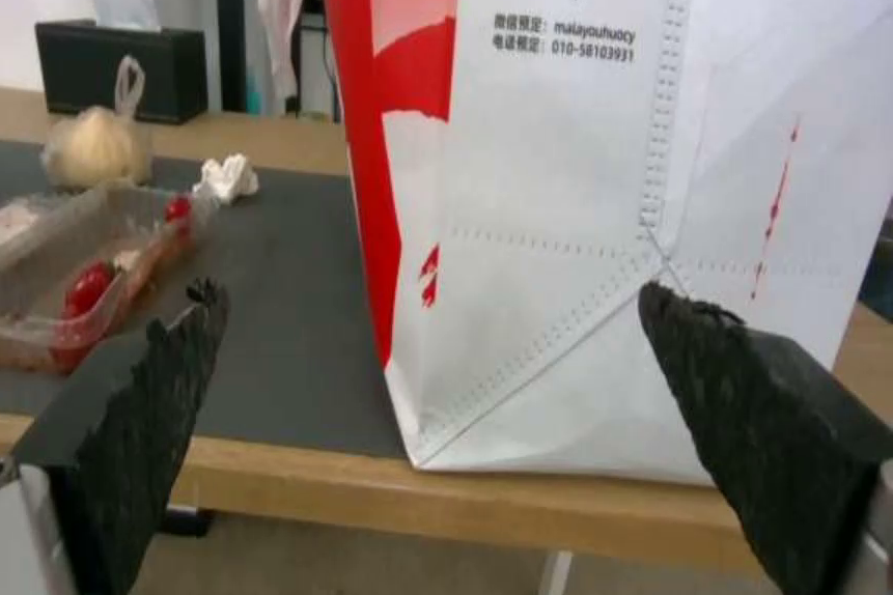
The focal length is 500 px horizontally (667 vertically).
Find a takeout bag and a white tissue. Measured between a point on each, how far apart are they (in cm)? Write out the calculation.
Takeout bag: at (590, 111), depth ≈ 20.1 cm
White tissue: at (227, 178), depth ≈ 49.3 cm
Gap in the image plane ≈ 24.7 cm
Depth gap = 49.3 − 20.1 = 29.2 cm
Total distance = √(gap in the image plane² + depth gap²) = √(24.7² + 29.2²) = 38.2 cm
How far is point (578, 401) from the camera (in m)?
0.232
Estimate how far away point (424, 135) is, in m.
0.216
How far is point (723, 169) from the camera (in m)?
0.203
